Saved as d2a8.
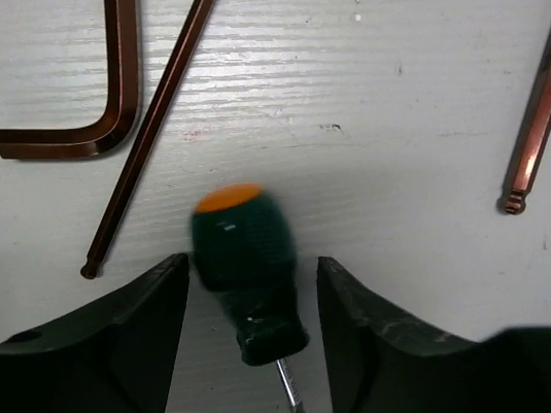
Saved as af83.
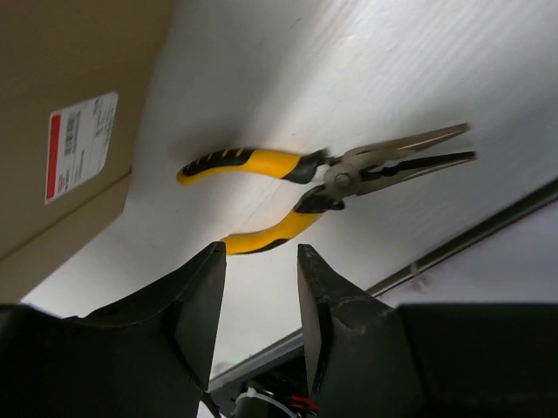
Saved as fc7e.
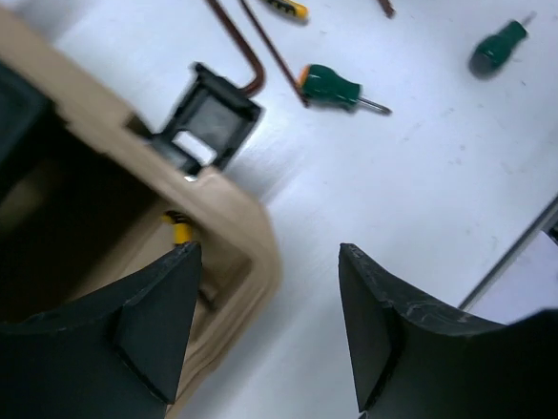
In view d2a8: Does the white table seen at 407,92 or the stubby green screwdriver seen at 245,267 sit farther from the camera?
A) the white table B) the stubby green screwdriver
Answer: A
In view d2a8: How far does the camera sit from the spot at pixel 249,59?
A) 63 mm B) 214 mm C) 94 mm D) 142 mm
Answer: D
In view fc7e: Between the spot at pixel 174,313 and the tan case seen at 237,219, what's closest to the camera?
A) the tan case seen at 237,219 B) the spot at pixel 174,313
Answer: B
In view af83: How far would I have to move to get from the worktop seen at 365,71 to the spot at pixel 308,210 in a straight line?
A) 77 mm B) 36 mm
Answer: A
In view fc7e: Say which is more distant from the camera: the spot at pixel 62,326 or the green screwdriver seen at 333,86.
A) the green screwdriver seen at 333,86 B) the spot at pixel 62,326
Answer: A
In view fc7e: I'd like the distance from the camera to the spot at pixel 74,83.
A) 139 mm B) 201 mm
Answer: B
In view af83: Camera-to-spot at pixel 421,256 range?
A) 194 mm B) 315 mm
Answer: A
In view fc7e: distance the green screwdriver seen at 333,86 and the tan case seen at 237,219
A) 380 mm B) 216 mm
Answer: B
